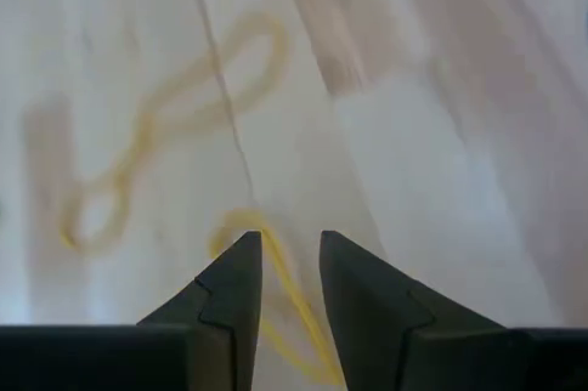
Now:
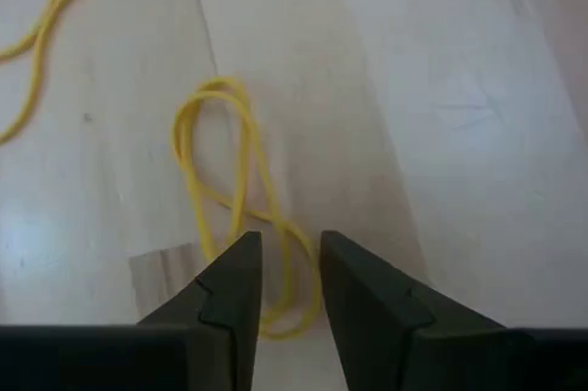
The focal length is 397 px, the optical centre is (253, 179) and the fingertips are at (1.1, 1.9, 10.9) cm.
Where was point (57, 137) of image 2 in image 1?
[135, 247]
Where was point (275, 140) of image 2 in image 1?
[292, 247]
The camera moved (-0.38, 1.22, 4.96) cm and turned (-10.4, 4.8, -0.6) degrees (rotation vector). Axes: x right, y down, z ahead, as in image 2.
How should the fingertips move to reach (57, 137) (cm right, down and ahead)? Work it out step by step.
In image 1: (135, 247)
Lens distortion: small
Corrected for the turn = (135, 247) rotated by (10.4, -4.8, 0.6) degrees = (99, 174)
Shift in x = 99 − 57 = 42 px
Pixels from centre = 99 − 253 = -154 px
Depth = (focal length × move right − pixels from centre × move ahead) / shift = (397 × (-0.38) − (-154) × 4.96) / 42 = (-150.86 − (-763.84)) / 42 = 612.98 / 42 = 14.6 cm
Right of the camera = (x − centre x) × depth / focal length = (57 − 253) × 14.6 / 397 = -7.2 cm
Down from the camera = (y − centre y) × depth / focal length = (137 − 179) × 14.6 / 397 = -1.5 cm
Offset = (right, down, depth) − fingertips = (-7.2, -1.5, 14.6) − (1.1, 1.9, 10.9) = (-8.3, -3.4, 3.7) cm
Between the fingers? no
